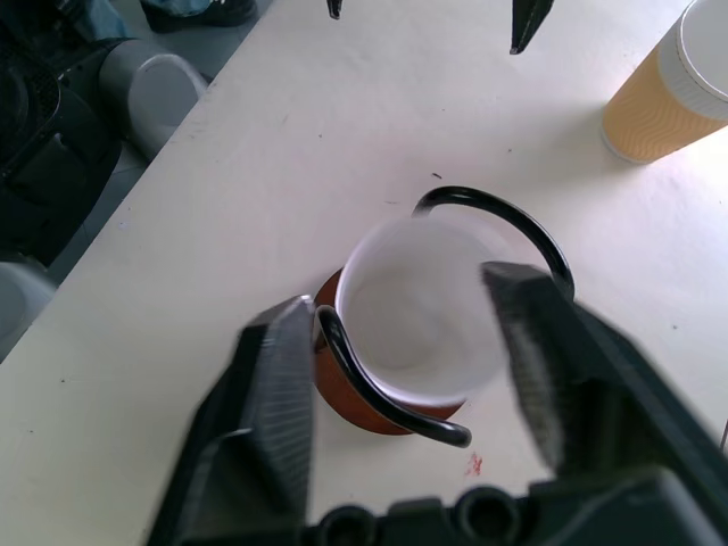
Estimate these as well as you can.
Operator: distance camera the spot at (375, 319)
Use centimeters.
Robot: about 25.3 cm
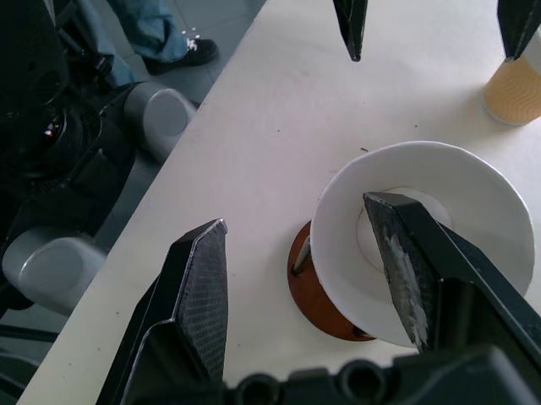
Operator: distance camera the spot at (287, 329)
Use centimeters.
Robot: about 23.3 cm
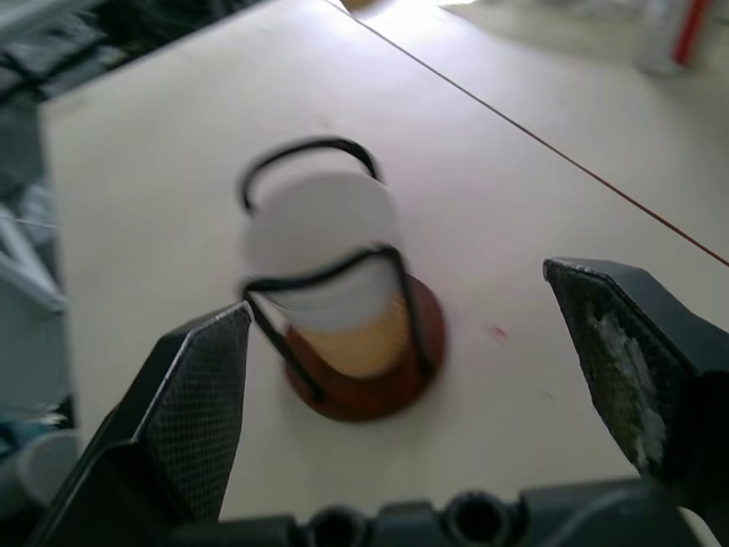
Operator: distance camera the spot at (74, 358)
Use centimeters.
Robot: about 29.6 cm
